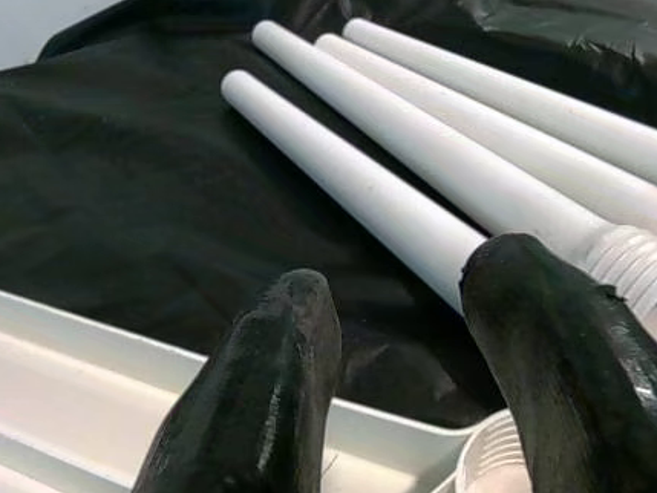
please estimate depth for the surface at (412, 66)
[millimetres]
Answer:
About 385 millimetres.
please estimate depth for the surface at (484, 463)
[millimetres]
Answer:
About 187 millimetres.
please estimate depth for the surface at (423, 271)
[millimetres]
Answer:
About 255 millimetres.
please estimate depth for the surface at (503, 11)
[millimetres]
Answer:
About 422 millimetres.
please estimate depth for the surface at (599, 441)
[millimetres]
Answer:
About 62 millimetres.
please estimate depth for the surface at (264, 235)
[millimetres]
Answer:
About 296 millimetres.
